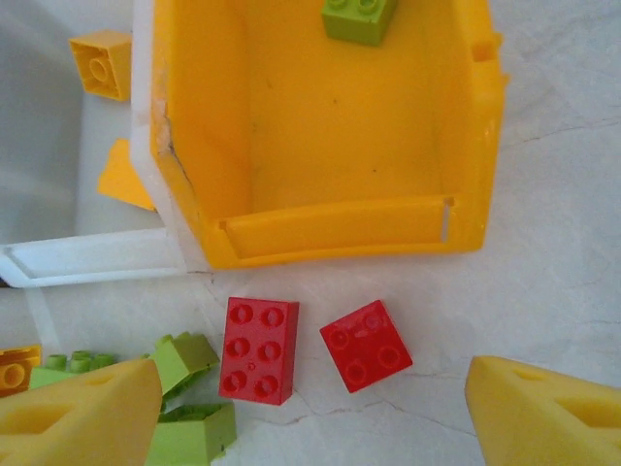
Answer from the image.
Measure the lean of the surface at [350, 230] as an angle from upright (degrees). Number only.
49
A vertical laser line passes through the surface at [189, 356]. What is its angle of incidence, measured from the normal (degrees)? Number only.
89
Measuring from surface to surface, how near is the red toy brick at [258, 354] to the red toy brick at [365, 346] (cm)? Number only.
1.6
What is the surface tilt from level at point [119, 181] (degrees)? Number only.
2
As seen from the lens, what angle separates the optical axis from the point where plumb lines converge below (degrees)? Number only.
17
